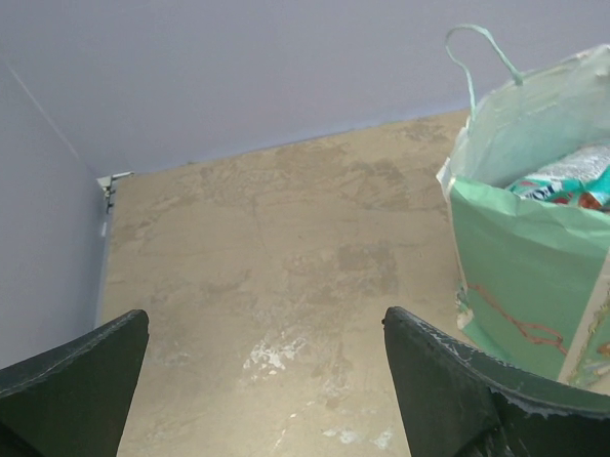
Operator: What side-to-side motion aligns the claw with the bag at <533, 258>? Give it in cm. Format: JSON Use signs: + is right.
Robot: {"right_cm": 18}
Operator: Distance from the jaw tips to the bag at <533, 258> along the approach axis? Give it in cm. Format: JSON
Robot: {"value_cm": 10}
